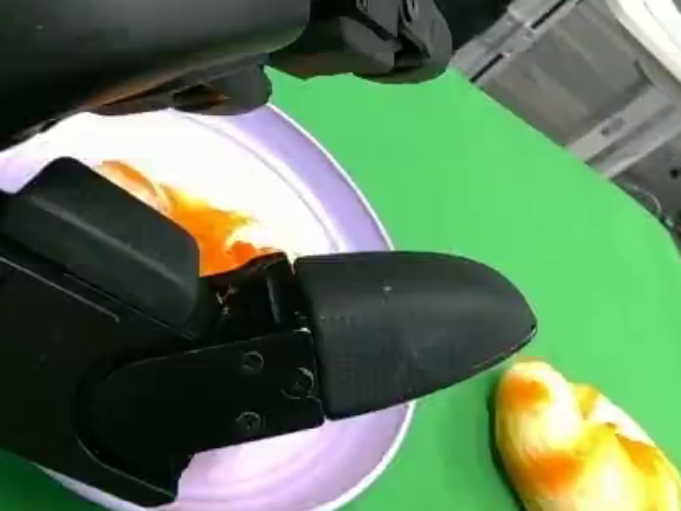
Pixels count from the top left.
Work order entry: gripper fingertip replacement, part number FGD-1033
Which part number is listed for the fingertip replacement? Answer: FGD-1033
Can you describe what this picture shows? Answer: Black robotic gripper fingers reach over a pale purple plate holding something orange, on a green surface with a yellowish bread-like item to the right.
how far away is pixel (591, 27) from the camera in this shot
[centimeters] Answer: 374.8cm
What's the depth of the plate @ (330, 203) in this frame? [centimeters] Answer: 31.1cm
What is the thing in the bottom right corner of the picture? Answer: A yellow and orange bread-like item
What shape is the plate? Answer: The plate is round.
